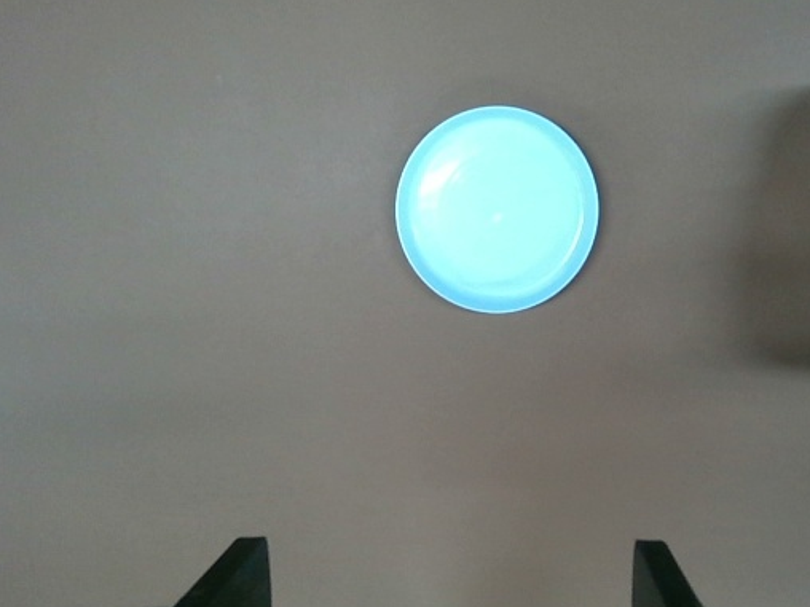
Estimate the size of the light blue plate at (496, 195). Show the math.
Physical size ≈ 18.6 cm
Edge pixels: (497, 107), (497, 313)
Size in the image = 313 - 107 = 206 px
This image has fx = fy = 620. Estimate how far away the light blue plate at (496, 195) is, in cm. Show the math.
Depth = focal length × physical size / size in the image = 620 × 18.6 / 206 = 56.0 cm
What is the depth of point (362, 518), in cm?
66.7
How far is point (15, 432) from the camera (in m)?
0.683
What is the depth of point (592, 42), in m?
0.543
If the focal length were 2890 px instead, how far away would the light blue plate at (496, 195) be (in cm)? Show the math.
Depth = focal length × physical size / size in the image = 2890 × 18.6 / 206 = 260.9 cm
